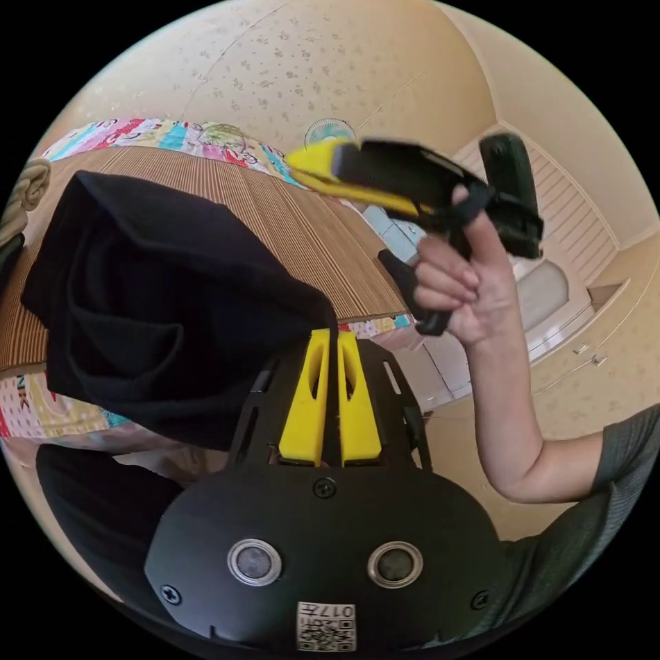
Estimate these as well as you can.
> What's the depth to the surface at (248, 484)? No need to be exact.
4 cm
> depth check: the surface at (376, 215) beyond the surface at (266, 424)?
yes
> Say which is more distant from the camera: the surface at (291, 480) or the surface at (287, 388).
the surface at (287, 388)
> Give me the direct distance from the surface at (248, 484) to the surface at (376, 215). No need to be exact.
260 cm
